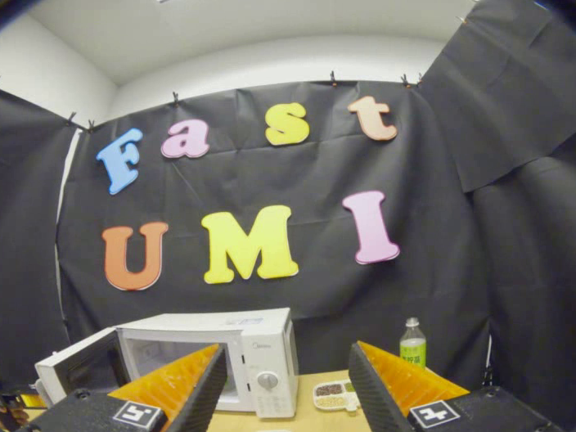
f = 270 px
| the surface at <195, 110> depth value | 1135 millimetres |
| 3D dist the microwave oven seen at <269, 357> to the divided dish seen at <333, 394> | 241 millimetres |
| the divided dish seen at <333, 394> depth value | 477 millimetres |
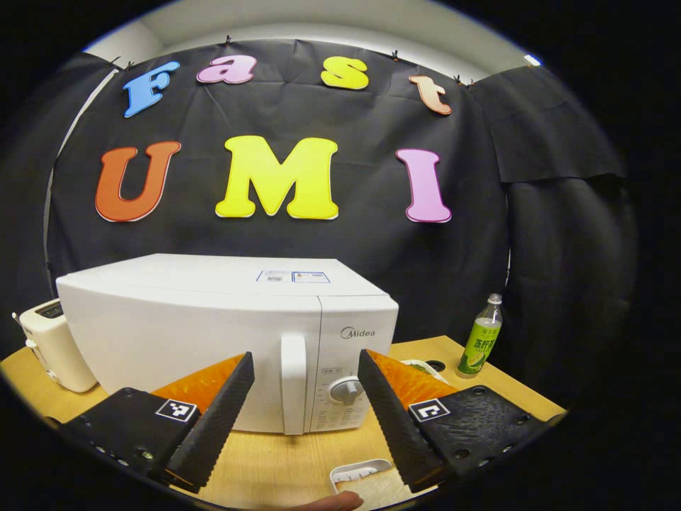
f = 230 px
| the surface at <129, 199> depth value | 419 millimetres |
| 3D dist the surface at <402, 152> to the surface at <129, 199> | 853 millimetres |
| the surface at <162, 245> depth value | 472 millimetres |
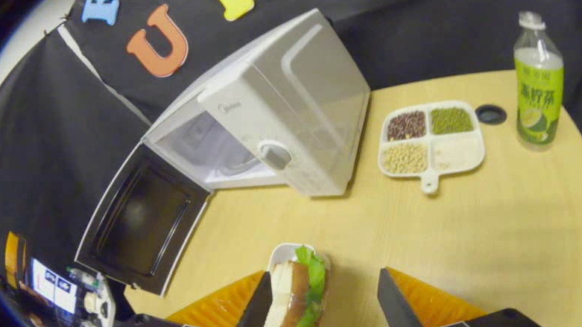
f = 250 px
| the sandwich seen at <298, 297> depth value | 150 millimetres |
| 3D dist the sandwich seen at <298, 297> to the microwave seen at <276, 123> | 184 millimetres |
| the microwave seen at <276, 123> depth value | 240 millimetres |
